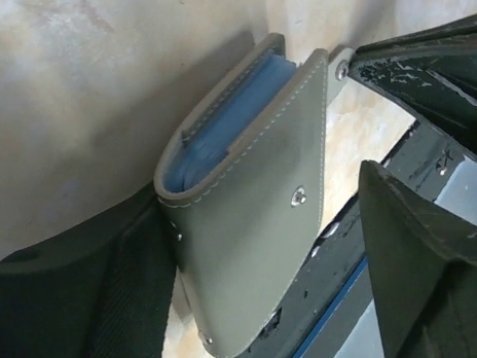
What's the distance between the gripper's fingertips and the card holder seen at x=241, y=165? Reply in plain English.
The gap from the gripper tips to the card holder seen at x=241, y=165 is around 0.024 m.
